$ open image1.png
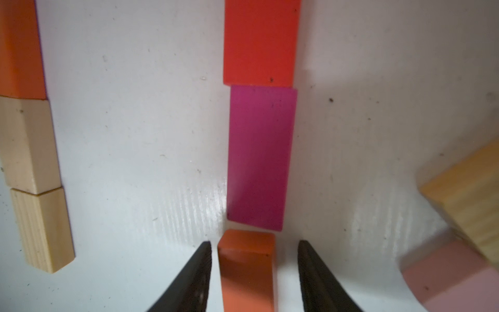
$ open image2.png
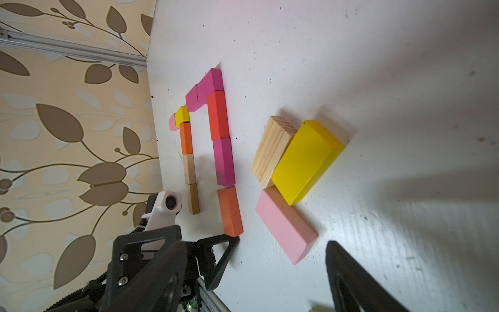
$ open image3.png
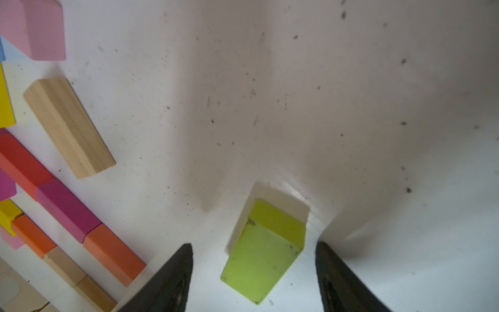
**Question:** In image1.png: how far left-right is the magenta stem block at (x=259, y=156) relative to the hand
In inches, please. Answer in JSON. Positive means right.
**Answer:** {"right_in": 0.1}

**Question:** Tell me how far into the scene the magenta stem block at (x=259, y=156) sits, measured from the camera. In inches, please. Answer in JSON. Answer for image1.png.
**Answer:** {"estimate_in": 3.3}

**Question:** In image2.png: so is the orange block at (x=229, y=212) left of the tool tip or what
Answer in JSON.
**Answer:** {"estimate": true}

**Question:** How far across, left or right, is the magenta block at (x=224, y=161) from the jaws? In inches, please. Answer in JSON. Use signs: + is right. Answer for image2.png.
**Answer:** {"right_in": -1.5}

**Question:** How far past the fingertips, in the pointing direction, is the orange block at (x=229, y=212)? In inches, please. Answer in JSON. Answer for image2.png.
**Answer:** {"estimate_in": 4.3}

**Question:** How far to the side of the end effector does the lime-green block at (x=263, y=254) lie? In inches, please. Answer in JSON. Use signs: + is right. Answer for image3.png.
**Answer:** {"right_in": 0.2}

